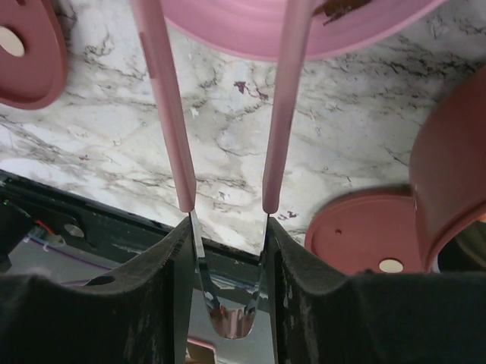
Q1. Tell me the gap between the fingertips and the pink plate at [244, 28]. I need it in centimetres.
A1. 10.8

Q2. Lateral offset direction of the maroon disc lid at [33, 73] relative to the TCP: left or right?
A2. left

